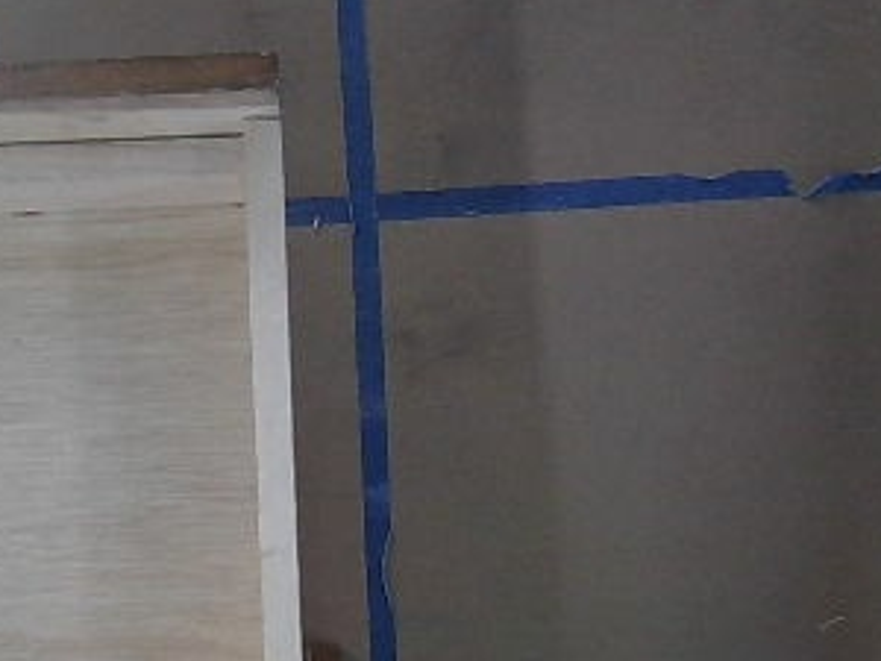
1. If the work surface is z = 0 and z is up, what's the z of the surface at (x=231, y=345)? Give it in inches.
4.4 inches
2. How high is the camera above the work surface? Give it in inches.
19.4 inches
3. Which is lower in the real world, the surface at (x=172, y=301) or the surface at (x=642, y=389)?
the surface at (x=642, y=389)
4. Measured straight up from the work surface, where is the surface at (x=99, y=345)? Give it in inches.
4.3 inches
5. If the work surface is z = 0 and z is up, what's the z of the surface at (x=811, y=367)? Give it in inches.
0.0 inches
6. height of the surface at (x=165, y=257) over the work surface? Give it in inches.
4.2 inches
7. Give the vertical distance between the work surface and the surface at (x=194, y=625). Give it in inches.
4.7 inches
